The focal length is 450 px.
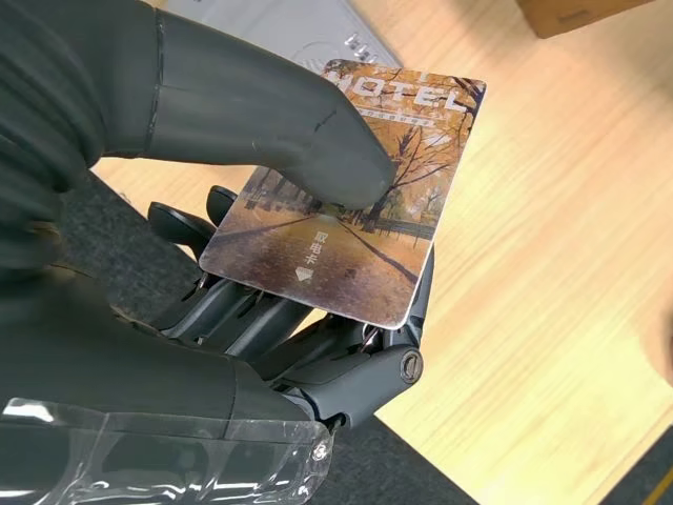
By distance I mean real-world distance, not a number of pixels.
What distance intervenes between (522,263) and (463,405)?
0.399 ft

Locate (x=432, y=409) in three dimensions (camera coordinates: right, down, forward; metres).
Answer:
(0.075, 0.123, 0.345)

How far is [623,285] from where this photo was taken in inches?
14.15

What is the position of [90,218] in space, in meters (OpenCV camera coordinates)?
(-0.528, -0.074, 1.026)

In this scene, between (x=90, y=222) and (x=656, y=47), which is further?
(x=90, y=222)

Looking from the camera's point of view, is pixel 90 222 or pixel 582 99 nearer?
pixel 582 99

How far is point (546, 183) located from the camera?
1.064ft

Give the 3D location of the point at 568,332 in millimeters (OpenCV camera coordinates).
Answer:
(193, 67, 358)

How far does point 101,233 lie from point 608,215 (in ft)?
3.301

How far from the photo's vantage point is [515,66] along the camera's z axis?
0.984 feet

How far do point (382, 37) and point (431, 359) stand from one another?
226 mm

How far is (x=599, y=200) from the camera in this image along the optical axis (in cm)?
33.7

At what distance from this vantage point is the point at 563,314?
35.3 cm

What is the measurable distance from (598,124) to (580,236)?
0.085 m

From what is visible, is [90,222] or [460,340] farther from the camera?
[90,222]

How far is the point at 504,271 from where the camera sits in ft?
1.095

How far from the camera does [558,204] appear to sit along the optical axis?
330 millimetres

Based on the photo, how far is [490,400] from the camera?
0.355m

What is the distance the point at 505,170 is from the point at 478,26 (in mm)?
97

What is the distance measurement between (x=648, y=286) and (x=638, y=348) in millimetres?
58

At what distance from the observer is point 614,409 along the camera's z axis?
388 millimetres
